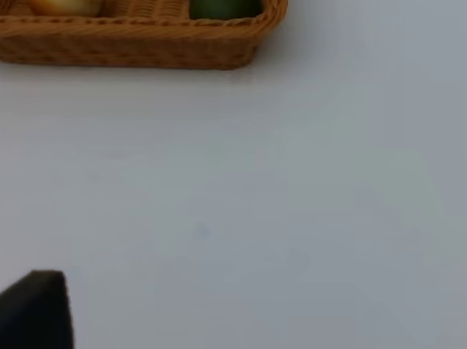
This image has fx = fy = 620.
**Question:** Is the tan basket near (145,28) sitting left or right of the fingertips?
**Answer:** Left

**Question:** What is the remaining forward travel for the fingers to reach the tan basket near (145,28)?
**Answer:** Around 15.6 inches

